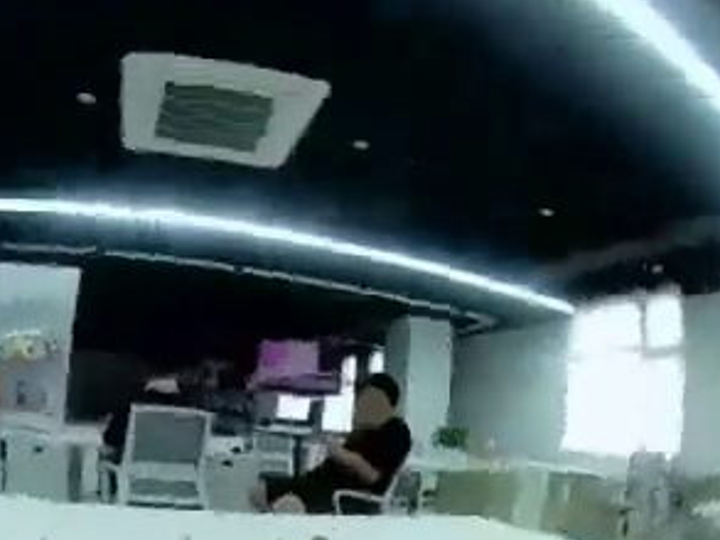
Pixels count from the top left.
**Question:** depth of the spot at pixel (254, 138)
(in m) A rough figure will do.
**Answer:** 2.74 m

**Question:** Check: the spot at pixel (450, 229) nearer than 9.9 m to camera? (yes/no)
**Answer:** Yes

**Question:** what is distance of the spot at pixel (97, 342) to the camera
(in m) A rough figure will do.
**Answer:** 4.57 m

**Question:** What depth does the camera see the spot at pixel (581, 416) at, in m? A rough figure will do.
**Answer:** 5.10 m

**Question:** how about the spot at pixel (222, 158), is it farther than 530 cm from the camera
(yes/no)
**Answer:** No

